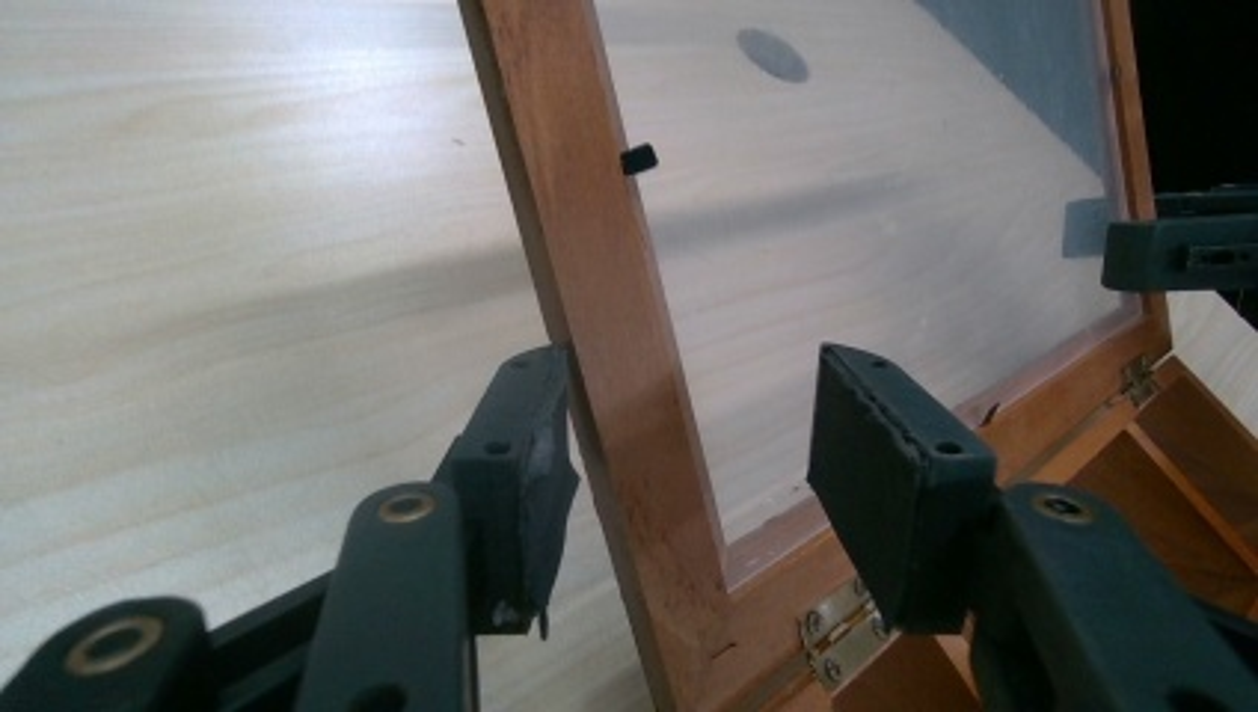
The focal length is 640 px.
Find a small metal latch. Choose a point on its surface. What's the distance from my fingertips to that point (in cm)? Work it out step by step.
Where the fingertips would meet: at (687, 393), depth ≈ 11.2 cm
Small metal latch: at (844, 633), depth ≈ 11.2 cm
Forward = object depth − fingertip depth = 11.2 − 11.2 = 0.0 cm
Right of the fingertips ≈ 2.8 cm
Down from the fingertips ≈ 4.2 cm
Total distance = √(forward² + right² + down²) = √(0.0² + 2.8² + 4.2²) = 5.0 cm
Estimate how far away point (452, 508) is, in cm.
6.5
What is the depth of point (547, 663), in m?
0.15
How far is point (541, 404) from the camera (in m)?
0.08
